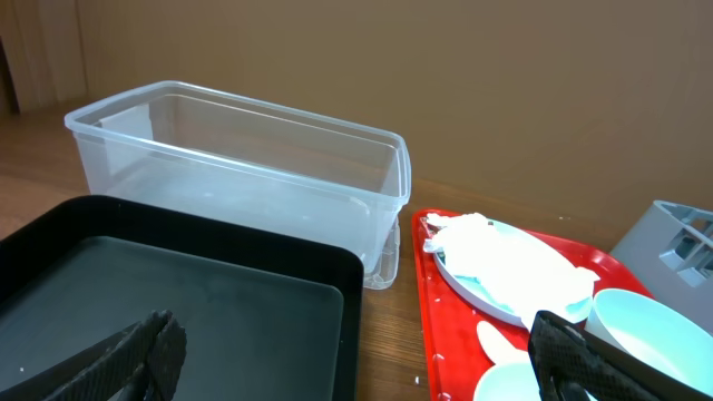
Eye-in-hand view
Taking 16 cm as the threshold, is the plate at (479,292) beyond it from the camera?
yes
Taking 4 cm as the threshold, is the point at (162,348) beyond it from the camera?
yes
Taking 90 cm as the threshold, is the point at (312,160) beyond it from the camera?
no
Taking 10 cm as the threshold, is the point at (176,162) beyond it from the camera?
yes
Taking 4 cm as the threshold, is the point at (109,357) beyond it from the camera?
yes
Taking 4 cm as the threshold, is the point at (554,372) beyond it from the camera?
yes
